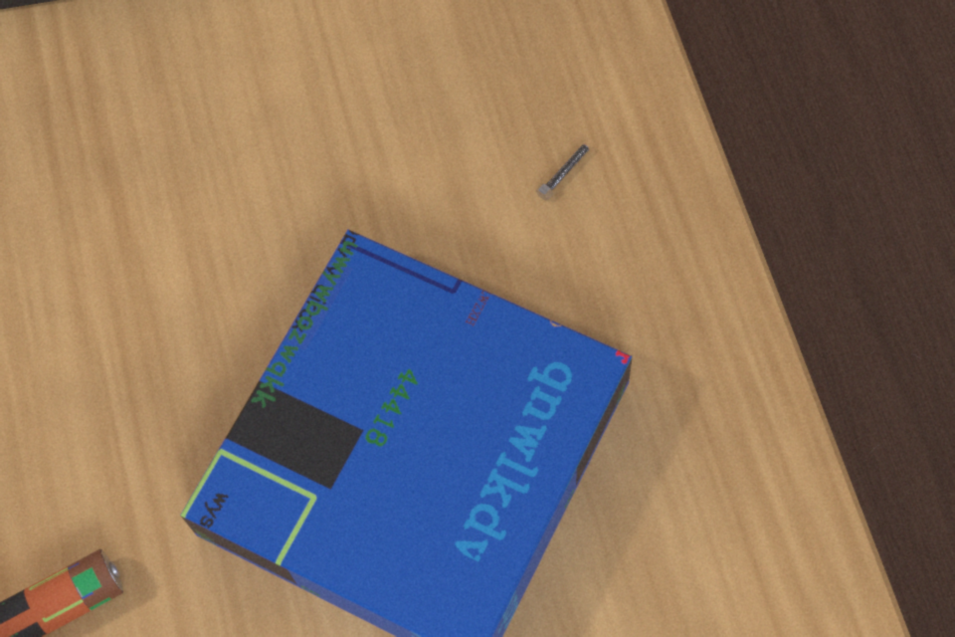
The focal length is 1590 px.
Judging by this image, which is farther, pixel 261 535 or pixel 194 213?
pixel 194 213

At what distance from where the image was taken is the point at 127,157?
0.513 metres

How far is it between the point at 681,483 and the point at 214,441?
0.455 ft

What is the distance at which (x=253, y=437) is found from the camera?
44.9 centimetres

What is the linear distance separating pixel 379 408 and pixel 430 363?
1.9cm

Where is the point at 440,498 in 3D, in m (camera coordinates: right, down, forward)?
(-0.010, 0.050, 0.440)

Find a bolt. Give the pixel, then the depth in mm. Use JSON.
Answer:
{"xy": [560, 174], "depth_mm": 500}

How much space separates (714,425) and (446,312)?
0.086 m

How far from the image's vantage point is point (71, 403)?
0.481 m

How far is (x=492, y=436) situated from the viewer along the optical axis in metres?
0.446

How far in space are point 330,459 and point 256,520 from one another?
26 millimetres

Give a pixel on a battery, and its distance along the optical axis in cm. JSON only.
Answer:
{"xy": [61, 597], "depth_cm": 44.4}

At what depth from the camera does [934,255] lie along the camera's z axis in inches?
47.92

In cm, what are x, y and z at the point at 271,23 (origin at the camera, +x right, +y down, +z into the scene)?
(-6.9, -9.8, 53.0)

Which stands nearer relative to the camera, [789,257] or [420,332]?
[420,332]

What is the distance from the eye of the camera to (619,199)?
1.639 ft

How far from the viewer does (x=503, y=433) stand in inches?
17.59

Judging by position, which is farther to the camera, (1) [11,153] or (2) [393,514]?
(1) [11,153]

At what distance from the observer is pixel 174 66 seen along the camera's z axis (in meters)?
0.525
